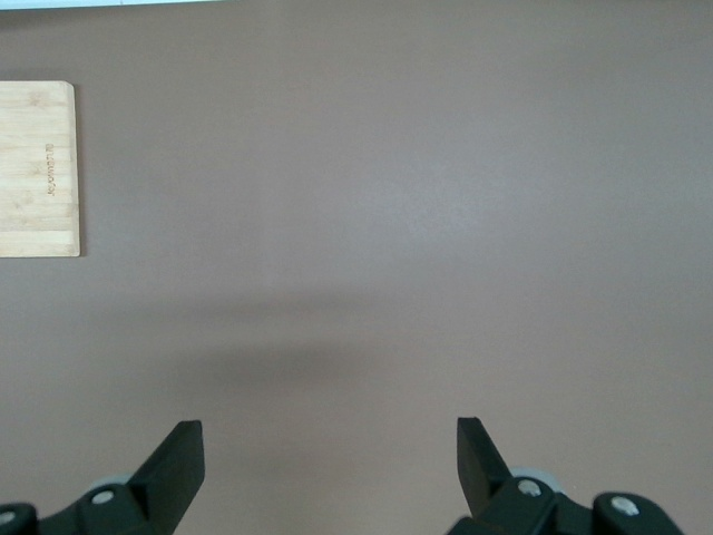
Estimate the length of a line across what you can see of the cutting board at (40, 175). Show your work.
True size ≈ 23.7 cm
Opposite edges: (40, 81), (40, 255)
Size in pixels = 255 - 81 = 174 px
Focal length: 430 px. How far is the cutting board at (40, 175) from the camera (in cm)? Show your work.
Depth = focal length · true size / size in pixels = 430 · 23.7 / 174 = 58.6 cm
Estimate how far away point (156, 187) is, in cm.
59.9
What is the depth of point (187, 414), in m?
0.616
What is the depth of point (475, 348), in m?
0.604
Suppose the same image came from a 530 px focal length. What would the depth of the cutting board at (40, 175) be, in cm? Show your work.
Depth = focal length · true size / size in pixels = 530 · 23.7 / 174 = 72.2 cm
